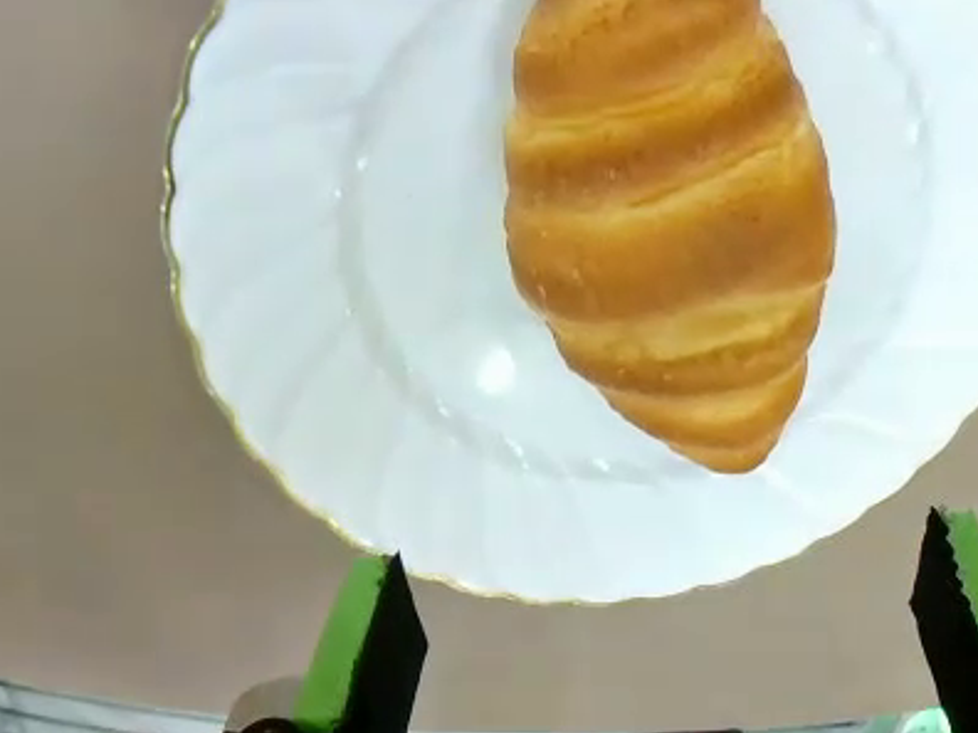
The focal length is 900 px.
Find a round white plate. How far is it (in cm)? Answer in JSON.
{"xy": [344, 196], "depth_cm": 18.9}
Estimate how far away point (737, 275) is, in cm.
16.9
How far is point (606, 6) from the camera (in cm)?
16.1
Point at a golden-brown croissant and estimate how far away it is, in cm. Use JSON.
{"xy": [665, 159], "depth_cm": 16.5}
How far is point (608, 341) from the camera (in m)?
0.18
